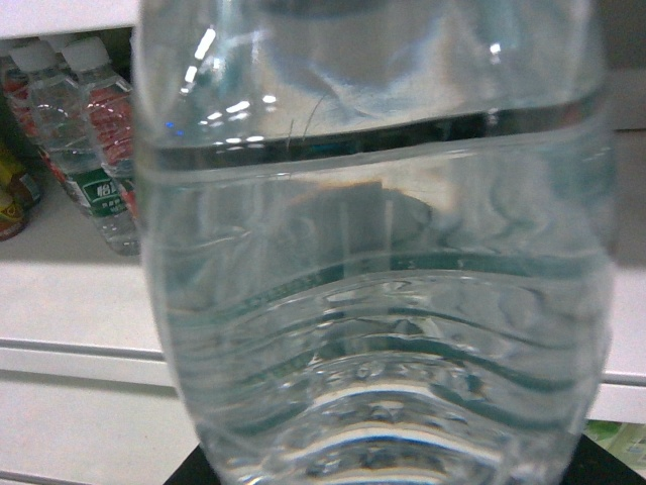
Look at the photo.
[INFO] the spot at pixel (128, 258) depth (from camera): 0.47 m
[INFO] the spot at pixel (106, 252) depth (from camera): 0.49 m
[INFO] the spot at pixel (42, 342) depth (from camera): 0.39 m
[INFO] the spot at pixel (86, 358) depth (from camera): 0.38 m
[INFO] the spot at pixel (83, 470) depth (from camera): 0.55 m
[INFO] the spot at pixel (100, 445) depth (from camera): 0.57 m
